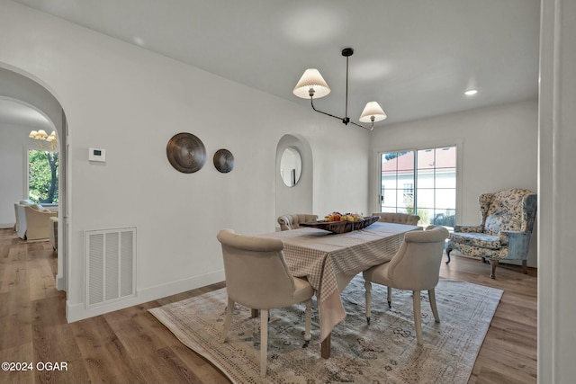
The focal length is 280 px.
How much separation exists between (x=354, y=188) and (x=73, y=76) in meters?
4.71

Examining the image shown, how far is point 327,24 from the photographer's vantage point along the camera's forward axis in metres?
2.39

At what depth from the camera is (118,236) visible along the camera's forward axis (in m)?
2.65

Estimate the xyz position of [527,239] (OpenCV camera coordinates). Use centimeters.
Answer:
(331, 66, 383)

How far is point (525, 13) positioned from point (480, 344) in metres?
2.61

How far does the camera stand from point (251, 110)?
3.85 meters

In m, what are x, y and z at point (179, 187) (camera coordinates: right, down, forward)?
(-1.22, -0.05, 3.11)

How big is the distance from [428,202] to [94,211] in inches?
210

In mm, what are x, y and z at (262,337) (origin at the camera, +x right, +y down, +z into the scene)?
(-162, 921, 1751)

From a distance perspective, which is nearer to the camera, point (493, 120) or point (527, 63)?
point (527, 63)

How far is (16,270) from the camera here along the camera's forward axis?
382 centimetres

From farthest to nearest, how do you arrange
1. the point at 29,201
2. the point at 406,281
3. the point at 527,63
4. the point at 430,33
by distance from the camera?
the point at 29,201 → the point at 527,63 → the point at 430,33 → the point at 406,281

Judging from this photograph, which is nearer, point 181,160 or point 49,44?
point 49,44

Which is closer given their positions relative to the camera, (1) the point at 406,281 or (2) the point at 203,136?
(1) the point at 406,281

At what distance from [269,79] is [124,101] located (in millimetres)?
1693

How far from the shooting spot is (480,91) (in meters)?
3.88

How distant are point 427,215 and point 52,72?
5817mm

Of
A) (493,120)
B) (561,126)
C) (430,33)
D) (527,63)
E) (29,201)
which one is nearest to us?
(561,126)

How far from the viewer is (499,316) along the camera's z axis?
2578 mm

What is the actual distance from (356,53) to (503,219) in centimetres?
345

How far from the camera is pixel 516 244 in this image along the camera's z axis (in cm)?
374

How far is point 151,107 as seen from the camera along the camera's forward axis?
114 inches

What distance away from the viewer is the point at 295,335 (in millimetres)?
2186
